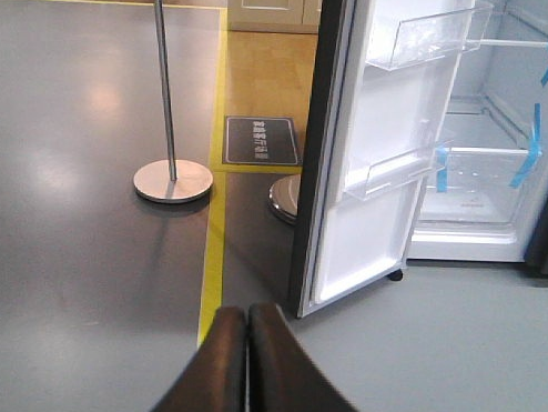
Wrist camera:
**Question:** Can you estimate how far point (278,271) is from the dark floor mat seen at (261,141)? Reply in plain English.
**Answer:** Close to 0.82 meters.

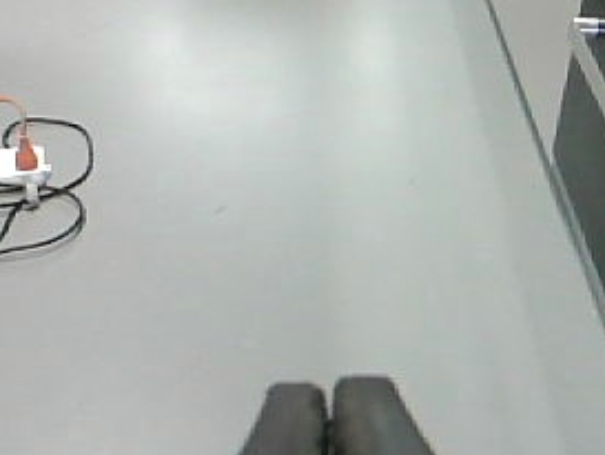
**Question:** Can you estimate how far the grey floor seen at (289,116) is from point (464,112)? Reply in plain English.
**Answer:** Close to 0.33 meters.

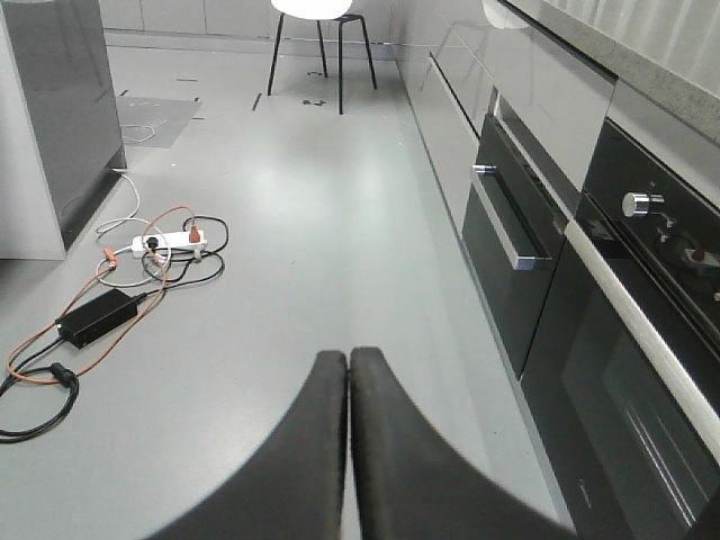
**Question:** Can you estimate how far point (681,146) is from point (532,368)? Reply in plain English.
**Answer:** Close to 0.63 meters.

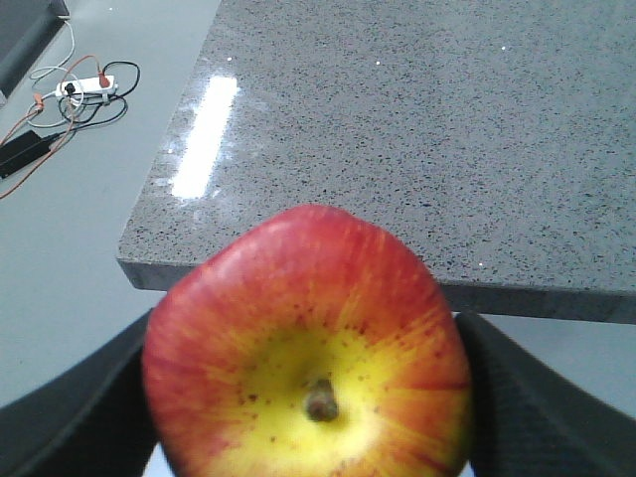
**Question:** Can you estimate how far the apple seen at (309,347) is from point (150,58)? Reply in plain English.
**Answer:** Close to 2.18 meters.

